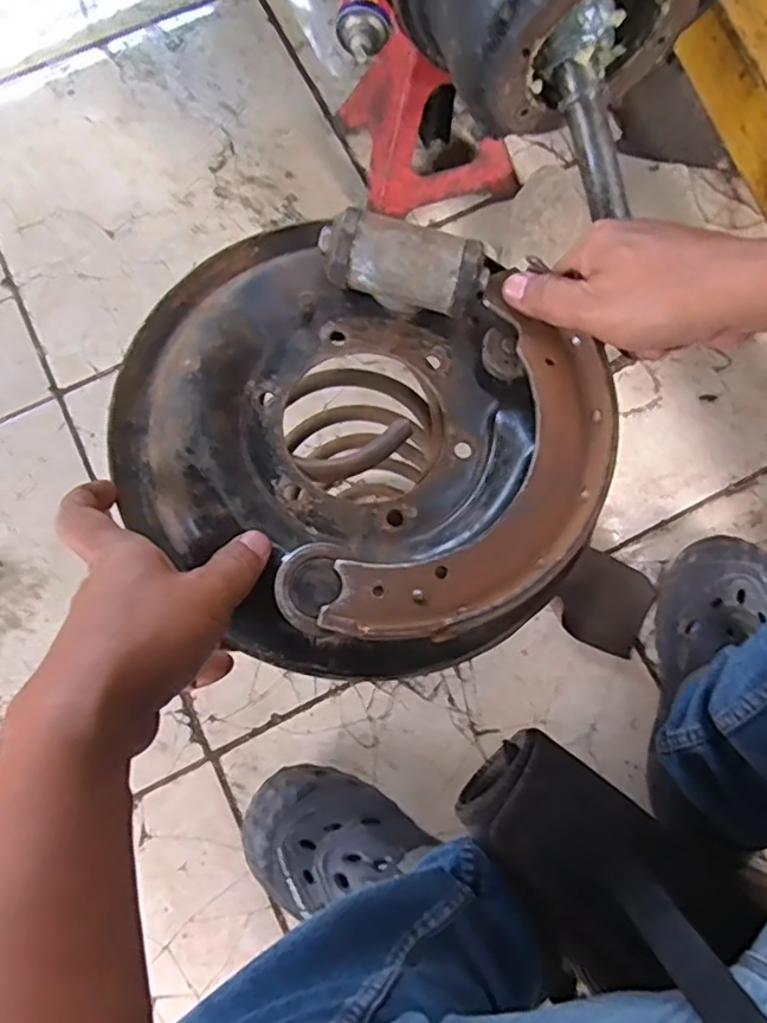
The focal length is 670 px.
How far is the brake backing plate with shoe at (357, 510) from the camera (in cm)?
36.2
